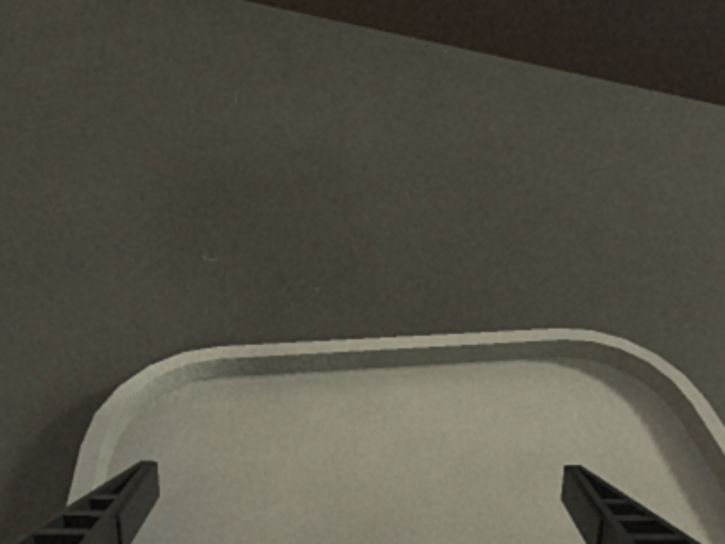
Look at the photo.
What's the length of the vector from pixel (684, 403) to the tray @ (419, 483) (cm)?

approx. 9.9 centimeters

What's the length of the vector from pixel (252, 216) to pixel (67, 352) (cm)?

approx. 11.0 centimeters

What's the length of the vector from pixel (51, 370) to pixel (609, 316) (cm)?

approx. 22.0 centimeters

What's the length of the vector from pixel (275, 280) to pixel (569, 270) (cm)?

approx. 13.3 centimeters

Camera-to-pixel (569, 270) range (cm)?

approx. 28.8 centimeters

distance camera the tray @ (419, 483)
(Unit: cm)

approx. 19.2 centimeters

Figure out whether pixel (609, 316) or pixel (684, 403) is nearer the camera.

pixel (684, 403)

